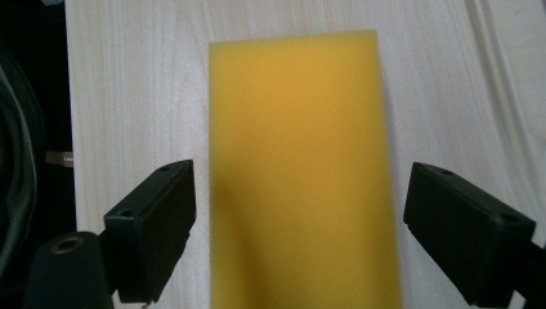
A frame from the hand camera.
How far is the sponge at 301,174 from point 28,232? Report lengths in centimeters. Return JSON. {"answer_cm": 25.4}
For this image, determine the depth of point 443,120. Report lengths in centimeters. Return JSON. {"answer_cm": 13.7}
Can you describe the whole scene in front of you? A yellow, rectangular block that looks like a sponge lies on a pale surface with a wood grain. My two black gripper fingers are on either side of it. Something dark is along the left edge of the view.
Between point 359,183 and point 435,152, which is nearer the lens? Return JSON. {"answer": "point 359,183"}
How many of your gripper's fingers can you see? Two fingers.
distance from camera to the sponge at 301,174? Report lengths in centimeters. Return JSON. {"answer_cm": 10.5}
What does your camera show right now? It shows a yellow, sponge-like block on a light wood-grain surface, between my two black gripper fingers.
